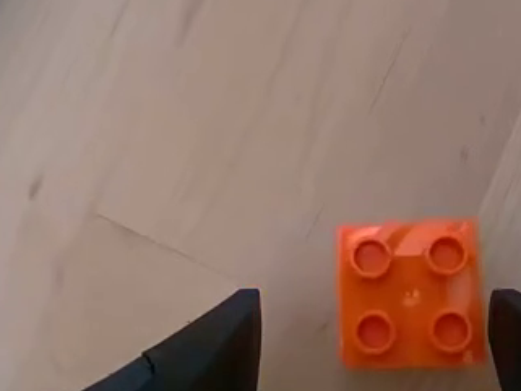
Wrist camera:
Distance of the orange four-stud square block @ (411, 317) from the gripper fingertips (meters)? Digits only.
0.009

